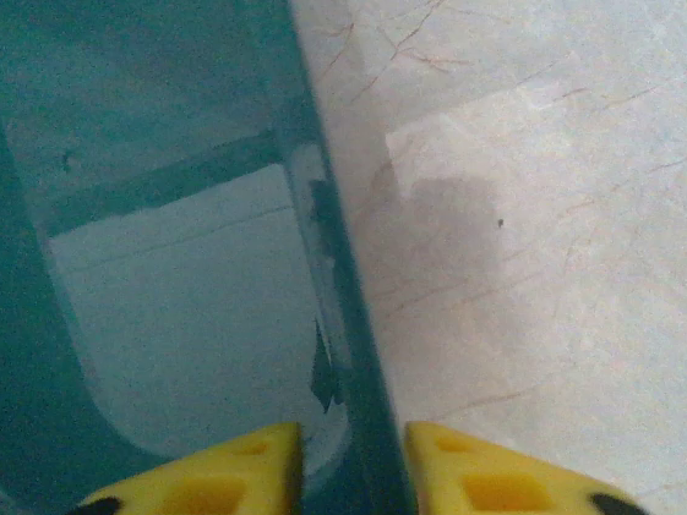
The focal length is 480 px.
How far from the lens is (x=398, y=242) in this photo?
0.12 meters

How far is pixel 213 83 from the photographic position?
0.13 meters

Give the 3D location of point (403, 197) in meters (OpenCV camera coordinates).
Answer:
(0.015, -0.015, 0.124)

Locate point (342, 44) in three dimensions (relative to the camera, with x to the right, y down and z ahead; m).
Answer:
(0.000, -0.054, 0.123)

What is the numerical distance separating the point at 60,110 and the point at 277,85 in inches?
2.62

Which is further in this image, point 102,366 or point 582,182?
point 102,366

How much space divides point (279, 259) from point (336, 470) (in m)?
0.06

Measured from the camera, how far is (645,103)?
0.367ft

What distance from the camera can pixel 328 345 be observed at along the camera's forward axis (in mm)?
132

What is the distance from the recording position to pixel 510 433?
0.405 feet

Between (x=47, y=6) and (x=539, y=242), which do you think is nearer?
(x=539, y=242)

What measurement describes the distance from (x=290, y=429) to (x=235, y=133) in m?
0.08

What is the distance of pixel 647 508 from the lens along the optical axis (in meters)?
0.12

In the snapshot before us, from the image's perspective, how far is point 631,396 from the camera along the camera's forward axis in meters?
0.12

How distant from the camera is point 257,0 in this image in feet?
0.41

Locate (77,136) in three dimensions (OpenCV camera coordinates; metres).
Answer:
(-0.078, -0.035, 0.140)

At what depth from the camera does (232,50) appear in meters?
0.13

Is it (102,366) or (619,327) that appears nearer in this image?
(619,327)

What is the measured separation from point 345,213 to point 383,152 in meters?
0.02

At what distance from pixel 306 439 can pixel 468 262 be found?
0.07 m

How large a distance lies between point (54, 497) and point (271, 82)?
0.14m
